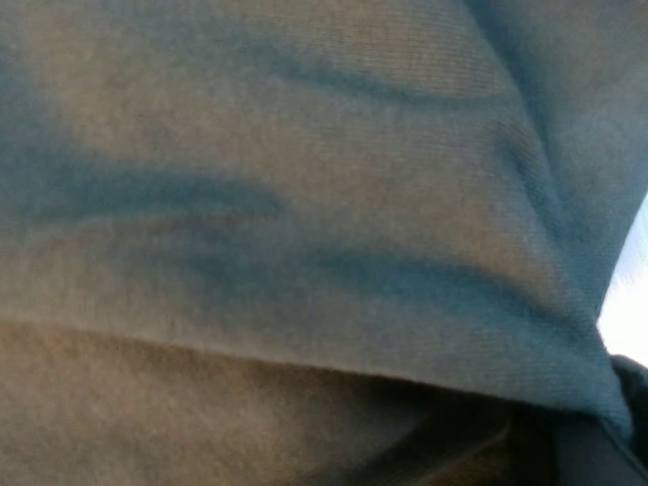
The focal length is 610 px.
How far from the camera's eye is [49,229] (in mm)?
113

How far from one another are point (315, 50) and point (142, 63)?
36mm

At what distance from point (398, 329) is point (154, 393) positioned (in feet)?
0.163

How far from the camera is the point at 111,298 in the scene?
0.115 meters

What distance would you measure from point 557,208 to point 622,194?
23 millimetres

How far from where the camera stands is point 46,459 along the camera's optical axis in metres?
0.117

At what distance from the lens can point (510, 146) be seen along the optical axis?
13.9cm

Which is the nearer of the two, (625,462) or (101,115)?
(625,462)

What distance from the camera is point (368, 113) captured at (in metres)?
0.134

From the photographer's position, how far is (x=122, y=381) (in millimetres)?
119

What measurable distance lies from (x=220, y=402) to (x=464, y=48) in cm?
9.5

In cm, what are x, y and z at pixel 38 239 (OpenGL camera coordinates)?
(-5.2, 0.1, -11.2)

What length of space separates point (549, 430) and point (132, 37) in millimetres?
103

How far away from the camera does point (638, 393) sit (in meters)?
0.099

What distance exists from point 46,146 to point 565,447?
4.04 inches

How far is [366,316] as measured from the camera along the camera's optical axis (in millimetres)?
121

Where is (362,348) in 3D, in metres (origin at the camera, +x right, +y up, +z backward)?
(0.007, -0.020, -0.116)

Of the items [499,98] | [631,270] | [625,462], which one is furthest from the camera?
[631,270]

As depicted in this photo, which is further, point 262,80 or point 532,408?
point 262,80

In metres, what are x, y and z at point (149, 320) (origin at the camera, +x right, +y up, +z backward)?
(-0.033, -0.015, -0.116)

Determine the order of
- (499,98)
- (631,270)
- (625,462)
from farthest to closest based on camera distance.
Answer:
(631,270)
(499,98)
(625,462)

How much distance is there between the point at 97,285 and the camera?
11.4 centimetres

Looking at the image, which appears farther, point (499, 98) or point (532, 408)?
point (499, 98)
